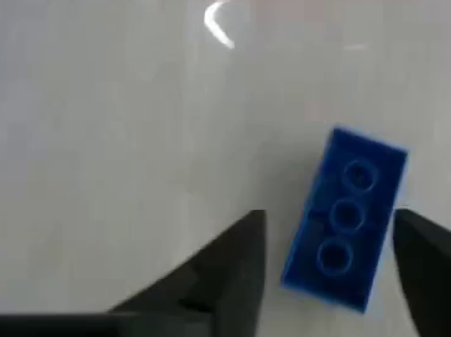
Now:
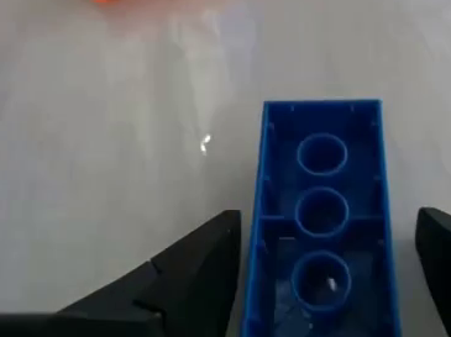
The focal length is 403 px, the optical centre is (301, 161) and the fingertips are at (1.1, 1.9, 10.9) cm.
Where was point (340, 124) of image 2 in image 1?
[378, 158]
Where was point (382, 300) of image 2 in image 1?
[364, 281]
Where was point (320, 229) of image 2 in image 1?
[343, 225]
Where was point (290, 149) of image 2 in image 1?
[341, 165]
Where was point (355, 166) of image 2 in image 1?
[377, 192]
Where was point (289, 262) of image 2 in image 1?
[319, 238]
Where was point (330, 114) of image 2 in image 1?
[374, 150]
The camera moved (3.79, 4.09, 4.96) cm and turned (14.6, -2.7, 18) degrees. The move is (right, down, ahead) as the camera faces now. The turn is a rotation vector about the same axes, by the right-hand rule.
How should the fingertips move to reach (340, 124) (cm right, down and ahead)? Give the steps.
Match in image 1: (378, 158)
Lens distortion: small
Corrected for the turn = (378, 158) rotated by (-14.6, 2.7, -18) degrees = (411, 234)
Shift in y = 234 − 124 = 110 px
Pixels from centre = 234 − 161 = 73 px
Depth = (focal length × move down − pixels from centre × move ahead) / shift = (403 × 4.09 − 73 × 4.96) / 110 = (1648.27 − 362.08) / 110 = 1286.19 / 110 = 11.7 cm
Right of the camera = (x − centre x) × depth / focal length = (340 − 301) × 11.7 / 403 = 1.1 cm
Down from the camera = (y − centre y) × depth / focal length = (124 − 161) × 11.7 / 403 = -1.1 cm
Offset = (right, down, depth) − fingertips = (1.1, -1.1, 11.7) − (1.1, 1.9, 10.9) = (0.0, -3.0, 0.8) cm
Between the fingers? no
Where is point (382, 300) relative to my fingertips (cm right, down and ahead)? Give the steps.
Match in image 1: (364, 281)
Lens distortion: small
Corrected for the turn = (364, 281) rotated by (-14.6, 2.7, -18) degrees = (447, 372)
Shift in y = 372 − 300 = 72 px
Pixels from centre = 372 − 161 = 211 px
Depth = (focal length × move down − pixels from centre × move ahead) / shift = (403 × 4.09 − 211 × 4.96) / 72 = (1648.27 − 1046.56) / 72 = 601.71 / 72 = 8.4 cm
Right of the camera = (x − centre x) × depth / focal length = (382 − 301) × 8.4 / 403 = 1.7 cm
Down from the camera = (y − centre y) × depth / focal length = (300 − 161) × 8.4 / 403 = 2.9 cm
Offset = (right, down, depth) − fingertips = (1.7, 2.9, 8.4) − (1.1, 1.9, 10.9) = (0.6, 1.0, -2.5) cm
Between the fingers? maybe
